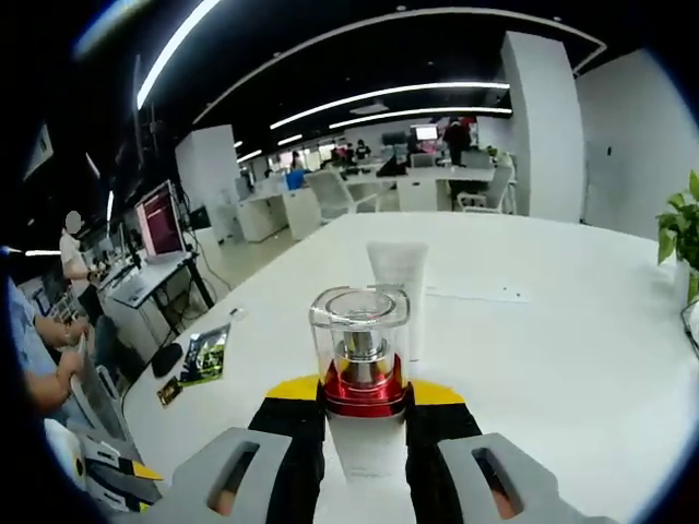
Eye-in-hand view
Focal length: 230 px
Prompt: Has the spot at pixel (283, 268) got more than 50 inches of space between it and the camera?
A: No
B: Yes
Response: A

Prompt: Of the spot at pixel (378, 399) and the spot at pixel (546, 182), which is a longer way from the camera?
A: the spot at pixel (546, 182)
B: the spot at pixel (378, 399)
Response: A

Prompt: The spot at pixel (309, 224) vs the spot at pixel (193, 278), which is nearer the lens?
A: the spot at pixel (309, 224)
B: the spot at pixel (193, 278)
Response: B

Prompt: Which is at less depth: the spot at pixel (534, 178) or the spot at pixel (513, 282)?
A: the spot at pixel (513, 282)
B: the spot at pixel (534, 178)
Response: A

